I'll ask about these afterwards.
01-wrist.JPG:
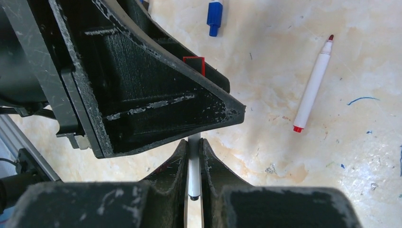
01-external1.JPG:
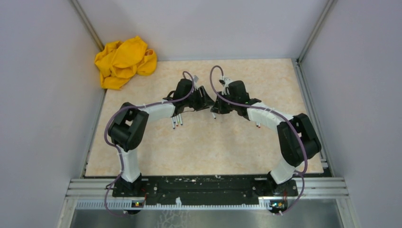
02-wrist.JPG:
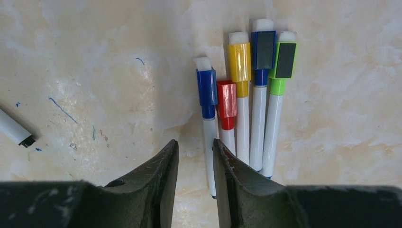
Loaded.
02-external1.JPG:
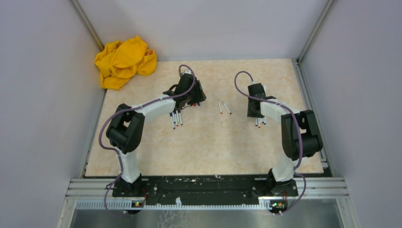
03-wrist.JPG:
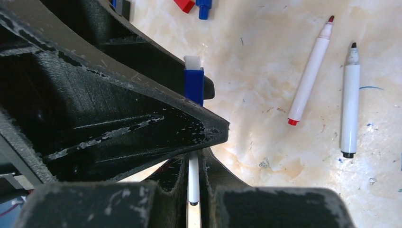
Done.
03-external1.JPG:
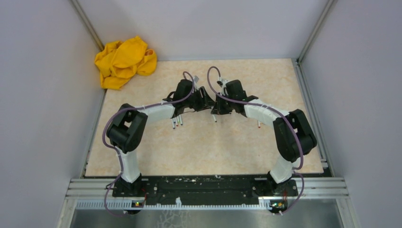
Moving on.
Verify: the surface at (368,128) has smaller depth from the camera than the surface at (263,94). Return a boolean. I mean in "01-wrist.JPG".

true

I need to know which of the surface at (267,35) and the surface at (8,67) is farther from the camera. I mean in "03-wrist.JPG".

surface at (267,35)

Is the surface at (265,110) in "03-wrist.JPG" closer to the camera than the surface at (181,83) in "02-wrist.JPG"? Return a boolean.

false

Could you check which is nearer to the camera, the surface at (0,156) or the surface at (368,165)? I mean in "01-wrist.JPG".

surface at (368,165)

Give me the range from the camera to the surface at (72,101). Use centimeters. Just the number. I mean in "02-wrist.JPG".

14.2

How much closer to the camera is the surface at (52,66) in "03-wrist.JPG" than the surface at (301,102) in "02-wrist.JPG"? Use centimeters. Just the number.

8.5

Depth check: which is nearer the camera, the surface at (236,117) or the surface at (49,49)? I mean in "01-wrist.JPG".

surface at (49,49)

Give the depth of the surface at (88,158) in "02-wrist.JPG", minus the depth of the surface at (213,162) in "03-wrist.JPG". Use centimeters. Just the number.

6.0

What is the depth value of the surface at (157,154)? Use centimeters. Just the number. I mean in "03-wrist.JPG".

10.1

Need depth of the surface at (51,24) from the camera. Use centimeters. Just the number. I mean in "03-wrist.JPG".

6.5

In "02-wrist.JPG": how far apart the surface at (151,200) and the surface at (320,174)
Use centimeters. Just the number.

16.9

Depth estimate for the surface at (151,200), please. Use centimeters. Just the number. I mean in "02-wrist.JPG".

6.4

